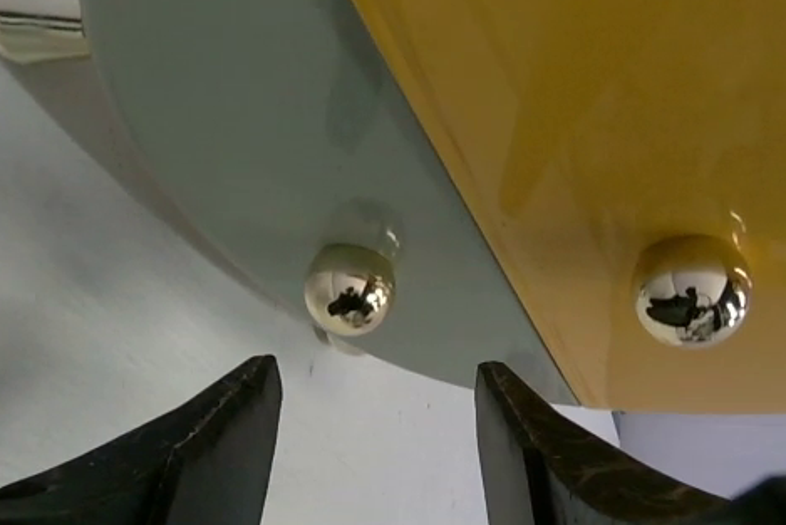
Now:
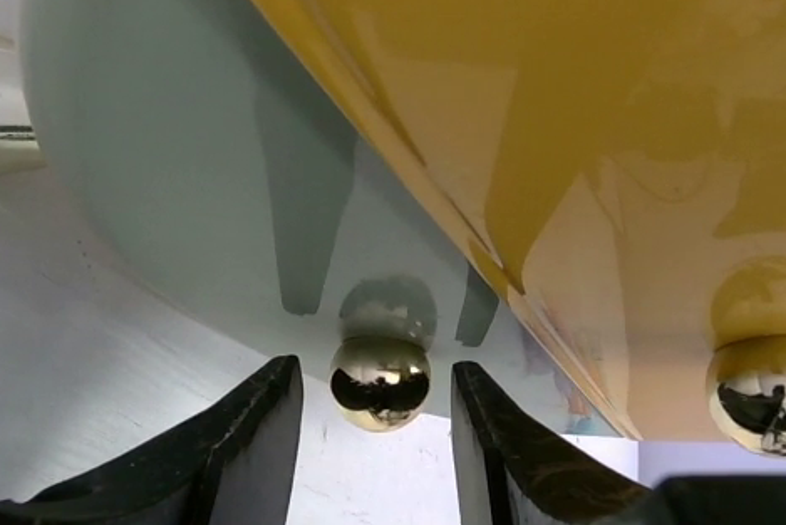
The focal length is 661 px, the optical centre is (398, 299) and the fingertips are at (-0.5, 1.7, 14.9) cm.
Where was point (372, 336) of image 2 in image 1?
[347, 245]
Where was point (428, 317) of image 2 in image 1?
[402, 232]
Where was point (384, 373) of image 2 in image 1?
[352, 280]
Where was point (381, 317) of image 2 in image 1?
[358, 229]
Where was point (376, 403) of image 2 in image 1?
[344, 307]
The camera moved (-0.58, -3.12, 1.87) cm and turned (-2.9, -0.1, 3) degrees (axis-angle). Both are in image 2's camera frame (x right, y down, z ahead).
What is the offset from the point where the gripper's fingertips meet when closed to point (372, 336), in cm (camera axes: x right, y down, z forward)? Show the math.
Same point in image 1: (347, 245)
Lens distortion: small
Corrected for the turn = (347, 245) rotated by (2.9, 0.1, -3) degrees = (344, 214)
Disparity in y = 214 - 336 = -122 px
Pixels from centre = 214 - 299 = -85 px
Depth = (focal length · move down - pixels from centre · move ahead) / disparity = (661 · (-3.12) - (-85) · 1.87) / (-122) = (-2062.32 - (-158.95)) / (-122) = -1903.37 / (-122) = 15.6 cm
Right of the camera = (x - centre x) · depth / focal length = (372 - 398) · 15.6 / 661 = -0.6 cm
Down from the camera = (y - centre y) · depth / focal length = (336 - 299) · 15.6 / 661 = 0.9 cm
From the fingertips = (right, down, depth) - fingertips = (-0.6, 0.9, 15.6) - (-0.5, 1.7, 14.9) = (-0.1, -0.8, 0.7) cm
Is that point where the fingertips would close? maybe
